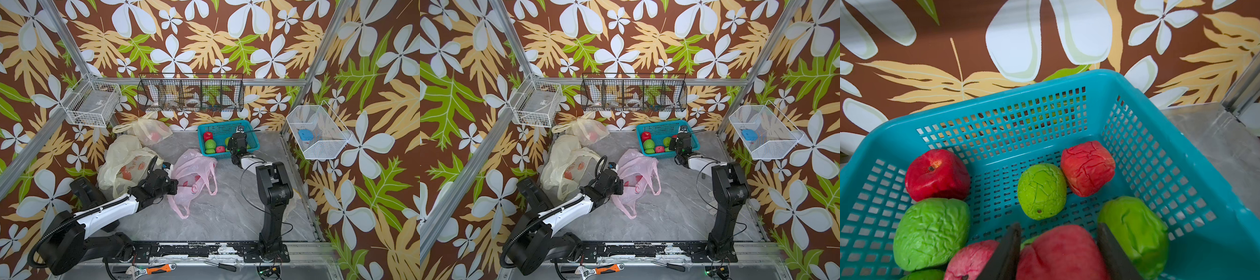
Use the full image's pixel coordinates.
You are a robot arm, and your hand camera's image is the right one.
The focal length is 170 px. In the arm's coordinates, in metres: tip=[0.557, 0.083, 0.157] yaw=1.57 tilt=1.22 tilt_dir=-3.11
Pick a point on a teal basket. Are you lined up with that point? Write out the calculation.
Teal basket: pixel (999, 100)
Going straight down, the gripper lands at: (1057, 233)
Error right in the picture ≈ -0.084 m
Error up in the picture ≈ 0.166 m
Picture right, in the arm's axes = (cos(yaw), sin(yaw)) = (cos(1.57), sin(1.57)) = (0.001, 1.000)
Picture up, in the arm's axes = (-sin(yaw), cos(yaw)) = (-1.000, 0.001)
Move = error right × picture right + error up × picture up = -0.084 × (0.001, 1.000) + 0.166 × (-1.000, 0.001) = (-0.166, -0.084) m
New position = tip + move = (0.557, 0.083) + (-0.166, -0.084) = (0.391, -0.001) m
Distance to move = √((-0.166)² + (-0.084)²) = 0.186 m
Lined up (within 0.02 m)? 0.186 ≥ 0.02, so no
